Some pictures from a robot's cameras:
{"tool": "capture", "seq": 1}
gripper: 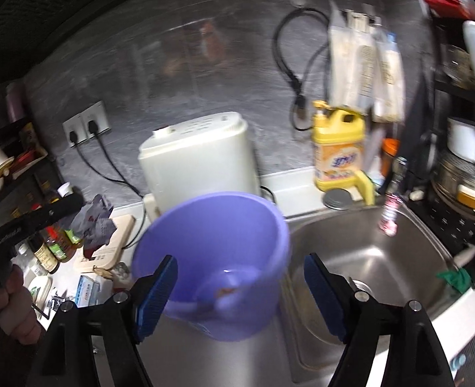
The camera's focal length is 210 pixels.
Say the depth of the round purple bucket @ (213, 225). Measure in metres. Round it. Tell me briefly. From the viewpoint of this photo, the round purple bucket @ (213, 225) is 0.33 m away.
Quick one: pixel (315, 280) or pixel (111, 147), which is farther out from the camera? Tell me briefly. In this photo, of pixel (111, 147) and pixel (315, 280), the more distant one is pixel (111, 147).
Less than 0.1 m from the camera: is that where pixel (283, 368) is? no
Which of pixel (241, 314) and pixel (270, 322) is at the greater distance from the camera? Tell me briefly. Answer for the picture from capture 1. Between pixel (241, 314) and pixel (270, 322), the greater distance from the camera belongs to pixel (270, 322).
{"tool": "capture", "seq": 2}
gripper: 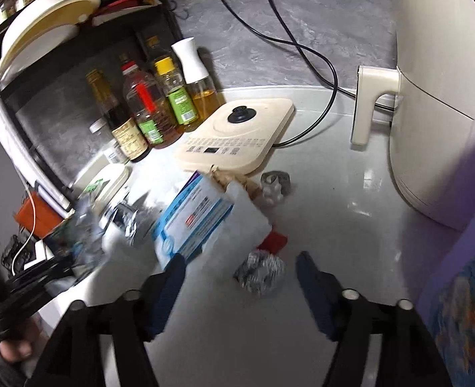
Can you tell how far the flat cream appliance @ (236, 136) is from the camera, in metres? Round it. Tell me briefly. The flat cream appliance @ (236, 136) is at a depth of 0.33 m.
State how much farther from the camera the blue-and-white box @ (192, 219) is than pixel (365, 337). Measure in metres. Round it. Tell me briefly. With pixel (365, 337) set to zero depth, the blue-and-white box @ (192, 219) sits at 0.15 m.
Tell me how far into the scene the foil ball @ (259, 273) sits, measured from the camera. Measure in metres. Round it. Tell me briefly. Seen from the camera, the foil ball @ (259, 273) lies at a depth of 0.16 m.
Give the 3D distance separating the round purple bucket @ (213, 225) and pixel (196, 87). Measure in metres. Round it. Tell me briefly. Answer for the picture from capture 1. The actual distance between the round purple bucket @ (213, 225) and pixel (196, 87) is close to 0.34 m.
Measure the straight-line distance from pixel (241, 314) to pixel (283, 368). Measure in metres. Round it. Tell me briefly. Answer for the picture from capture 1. The distance separating pixel (241, 314) and pixel (283, 368) is roughly 0.13 m.
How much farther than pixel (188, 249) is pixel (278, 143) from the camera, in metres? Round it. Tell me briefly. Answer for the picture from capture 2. The extra depth of pixel (278, 143) over pixel (188, 249) is 0.13 m.
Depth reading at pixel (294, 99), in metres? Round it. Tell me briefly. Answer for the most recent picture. Pixel (294, 99) is at a depth of 0.38 m.
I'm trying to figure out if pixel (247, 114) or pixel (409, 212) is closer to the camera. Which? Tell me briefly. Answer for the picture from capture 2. Comparing pixel (247, 114) and pixel (409, 212), the smaller distance from the camera belongs to pixel (409, 212).
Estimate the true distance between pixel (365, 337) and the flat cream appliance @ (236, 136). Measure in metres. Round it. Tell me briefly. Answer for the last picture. Going straight from pixel (365, 337) to the flat cream appliance @ (236, 136) covers 0.32 m.
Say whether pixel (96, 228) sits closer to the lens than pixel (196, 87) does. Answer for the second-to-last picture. yes
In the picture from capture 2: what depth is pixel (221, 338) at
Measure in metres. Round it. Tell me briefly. Seen from the camera, pixel (221, 338) lies at a depth of 0.16 m.
